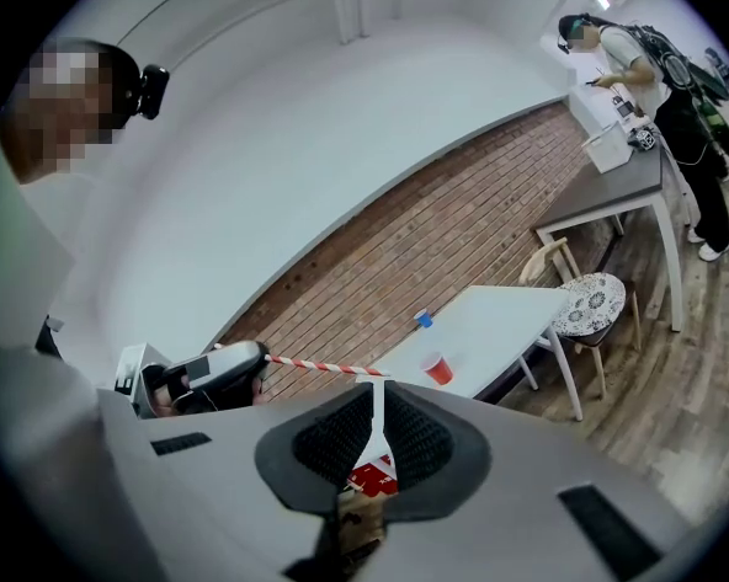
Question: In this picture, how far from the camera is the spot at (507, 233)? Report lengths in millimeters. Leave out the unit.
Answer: 957

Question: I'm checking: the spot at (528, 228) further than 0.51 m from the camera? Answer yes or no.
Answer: Yes.

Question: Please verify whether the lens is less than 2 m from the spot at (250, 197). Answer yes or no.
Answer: Yes.

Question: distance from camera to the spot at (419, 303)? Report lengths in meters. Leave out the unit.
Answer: 1.00

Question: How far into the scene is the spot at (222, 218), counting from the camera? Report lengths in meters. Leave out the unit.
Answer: 0.92

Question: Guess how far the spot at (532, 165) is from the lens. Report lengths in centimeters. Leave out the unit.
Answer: 92

